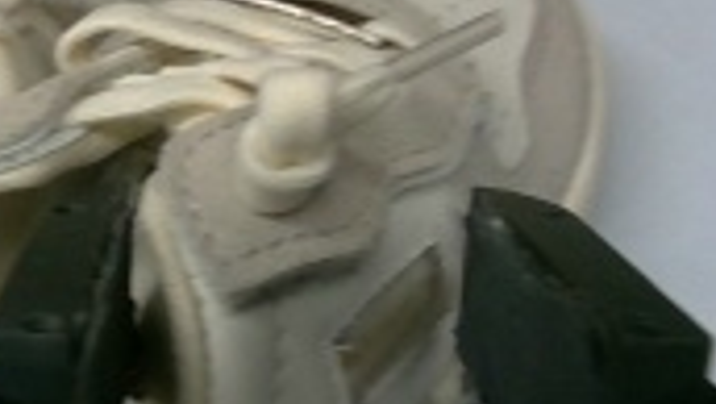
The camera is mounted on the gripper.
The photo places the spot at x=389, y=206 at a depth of 89 mm.
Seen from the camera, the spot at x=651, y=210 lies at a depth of 160 mm.
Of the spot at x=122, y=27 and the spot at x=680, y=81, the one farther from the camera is the spot at x=680, y=81.
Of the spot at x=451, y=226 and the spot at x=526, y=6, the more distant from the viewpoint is the spot at x=526, y=6.
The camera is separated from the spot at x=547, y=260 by 85 mm.
